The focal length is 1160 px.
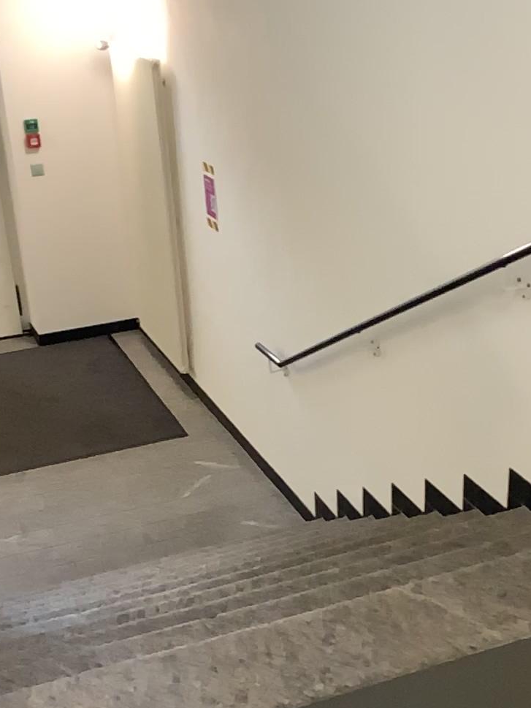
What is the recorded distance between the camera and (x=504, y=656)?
2346mm

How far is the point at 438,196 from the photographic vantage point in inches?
158

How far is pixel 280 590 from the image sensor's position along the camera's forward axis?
10.1 feet

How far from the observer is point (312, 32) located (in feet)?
15.8

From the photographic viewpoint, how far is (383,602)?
2620mm

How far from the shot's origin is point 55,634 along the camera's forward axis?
9.63 feet

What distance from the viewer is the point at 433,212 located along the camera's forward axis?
408 centimetres

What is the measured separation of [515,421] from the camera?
3.81 meters

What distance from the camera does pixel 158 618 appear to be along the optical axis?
9.83ft
